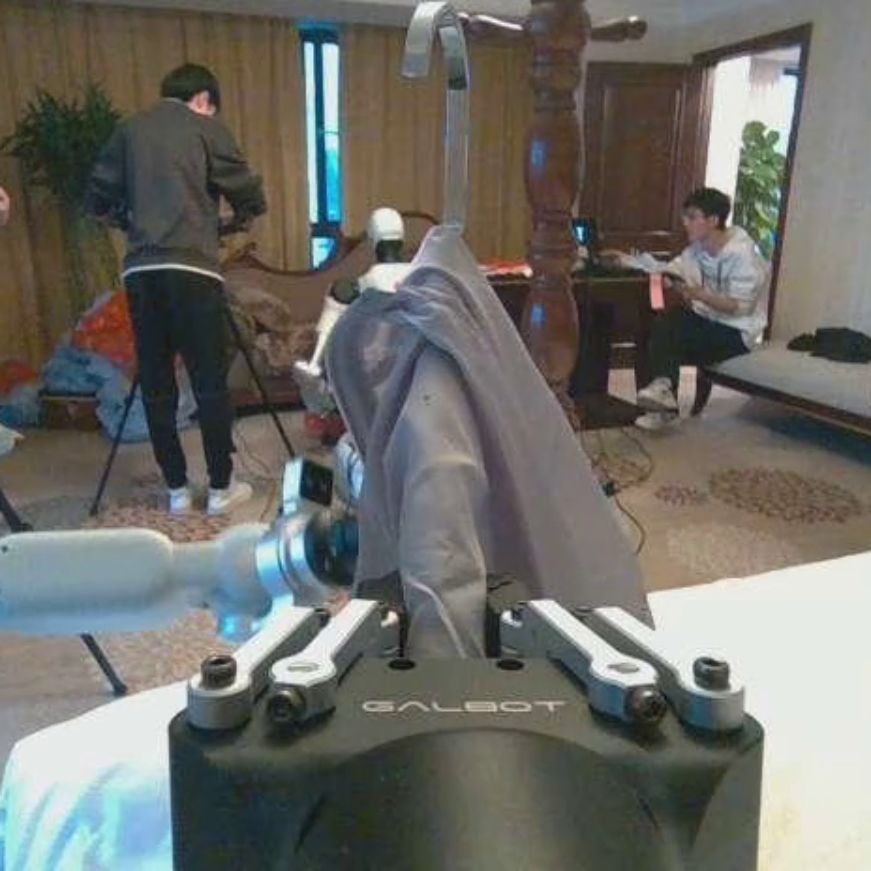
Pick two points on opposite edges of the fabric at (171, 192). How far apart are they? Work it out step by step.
True span ≈ 56.7 cm
Edges: (128, 121), (216, 265)
Apparent span = √((216 − 128)² + (265 − 121)²) = 169 px
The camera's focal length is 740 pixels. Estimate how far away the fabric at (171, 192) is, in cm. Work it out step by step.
Distance from the camera = focal length × true span ÷ apparent span = 740 × 56.7 ÷ 169 = 248.3 cm
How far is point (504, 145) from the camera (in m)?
5.345
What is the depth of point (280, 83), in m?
4.778
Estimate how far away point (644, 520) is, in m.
2.745
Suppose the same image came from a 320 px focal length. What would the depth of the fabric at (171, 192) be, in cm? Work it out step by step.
Distance from the camera = focal length × true span ÷ apparent span = 320 × 56.7 ÷ 169 = 107.4 cm
